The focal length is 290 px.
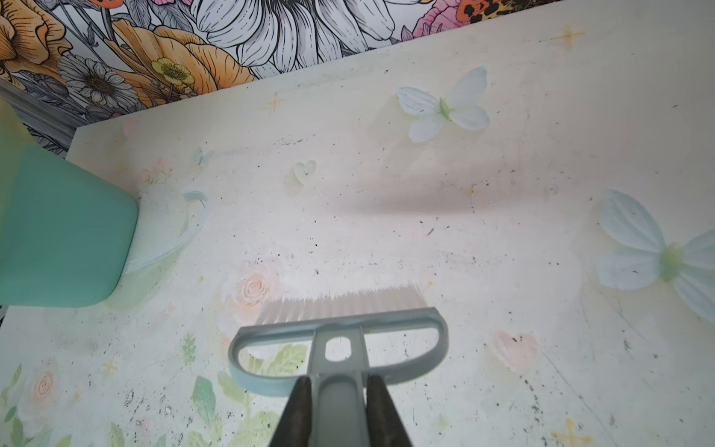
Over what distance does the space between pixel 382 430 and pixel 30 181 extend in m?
0.476

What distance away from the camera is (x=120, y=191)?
0.439 metres

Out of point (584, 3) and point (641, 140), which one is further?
point (584, 3)

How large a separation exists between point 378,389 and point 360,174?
0.294 metres

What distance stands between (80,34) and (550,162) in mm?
665

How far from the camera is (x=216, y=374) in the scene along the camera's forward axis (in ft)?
1.080

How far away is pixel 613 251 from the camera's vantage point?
262 mm

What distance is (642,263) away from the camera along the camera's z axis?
0.833 feet

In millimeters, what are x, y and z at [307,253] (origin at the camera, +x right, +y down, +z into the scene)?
(-61, 35, 344)

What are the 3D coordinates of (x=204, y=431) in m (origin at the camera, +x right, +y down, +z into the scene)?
(-0.175, 0.221, 0.312)

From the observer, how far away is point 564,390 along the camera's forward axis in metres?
0.241

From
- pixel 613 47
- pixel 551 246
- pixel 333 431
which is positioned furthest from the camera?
pixel 613 47

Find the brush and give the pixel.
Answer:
(339,325)

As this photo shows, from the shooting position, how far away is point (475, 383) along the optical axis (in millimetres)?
258

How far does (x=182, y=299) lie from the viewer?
0.377 m

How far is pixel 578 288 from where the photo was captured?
0.854 ft

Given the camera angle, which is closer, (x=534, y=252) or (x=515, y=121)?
(x=534, y=252)

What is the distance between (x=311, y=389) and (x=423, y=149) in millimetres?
302
